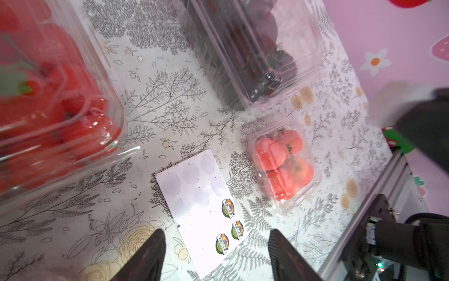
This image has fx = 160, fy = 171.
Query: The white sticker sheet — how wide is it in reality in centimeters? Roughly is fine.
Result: 7
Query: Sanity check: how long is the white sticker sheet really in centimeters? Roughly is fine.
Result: 12
